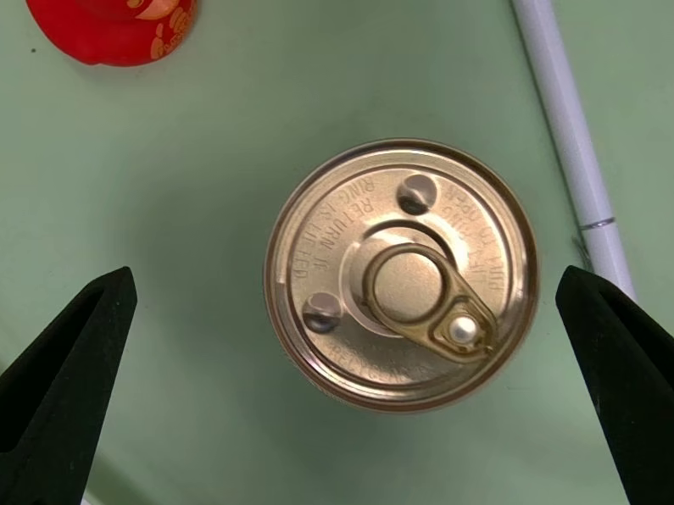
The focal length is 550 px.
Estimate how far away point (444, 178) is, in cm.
13.4
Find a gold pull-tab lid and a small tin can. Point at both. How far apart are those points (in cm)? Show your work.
Gold pull-tab lid: at (452, 329), depth ≈ 13.4 cm
Small tin can: at (403, 257), depth ≈ 13.3 cm
Offset across the image ≈ 2.1 cm
Depth offset = 13.4 - 13.3 = 0.1 cm
Distance = sqrt(offset across the image^2 + depth offset^2) = sqrt(2.1^2 + 0.1^2) = 2.1 cm
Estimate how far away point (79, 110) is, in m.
0.168
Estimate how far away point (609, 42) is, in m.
0.162
